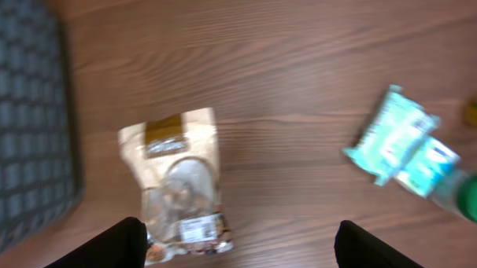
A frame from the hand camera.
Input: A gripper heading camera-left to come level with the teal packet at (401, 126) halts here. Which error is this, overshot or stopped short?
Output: overshot
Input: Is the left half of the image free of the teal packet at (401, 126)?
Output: yes
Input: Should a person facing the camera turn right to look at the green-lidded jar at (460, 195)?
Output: no
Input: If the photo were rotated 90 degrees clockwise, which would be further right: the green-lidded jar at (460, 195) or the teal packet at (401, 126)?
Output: the teal packet
